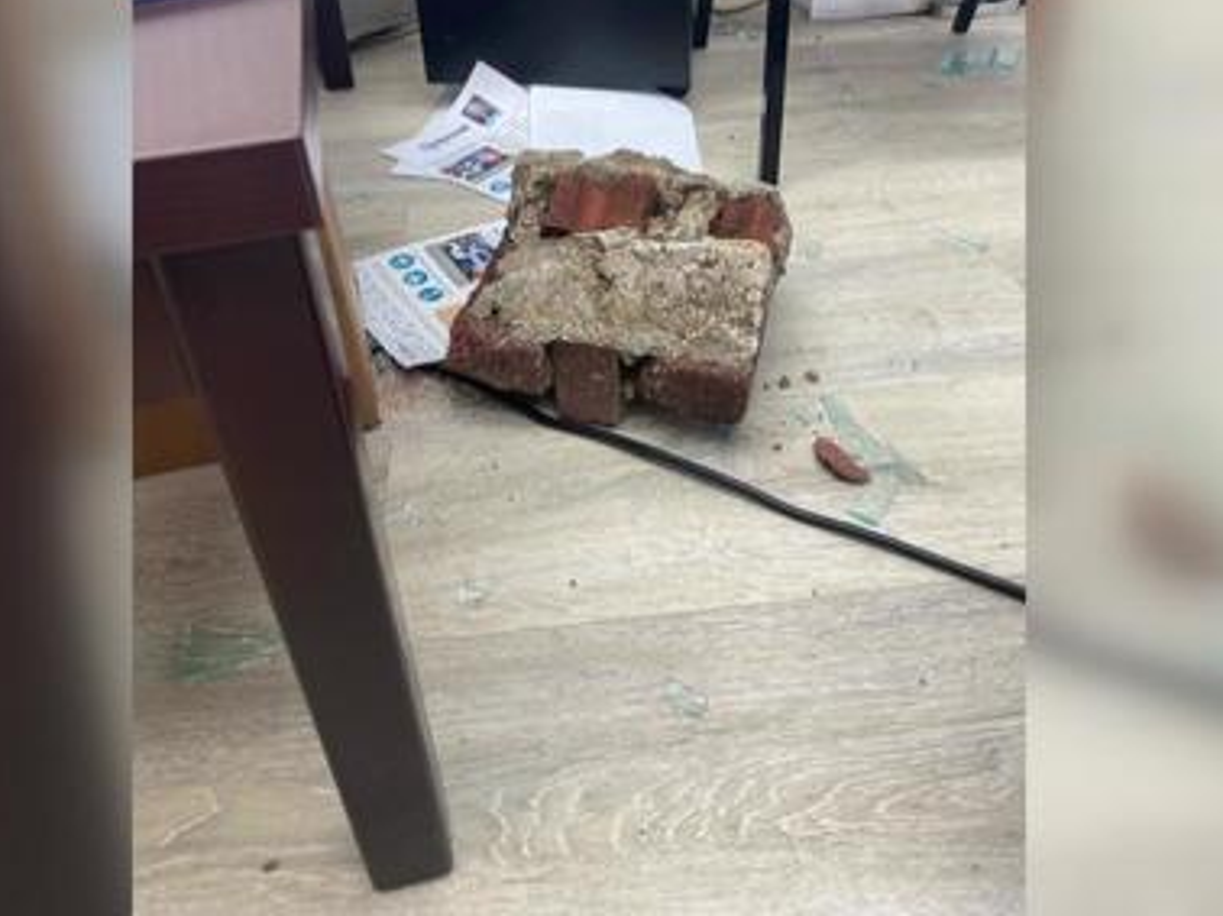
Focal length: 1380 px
what is distance of the wooden table leg near [312, 535] to the camera
Use m.
about 1.098 m
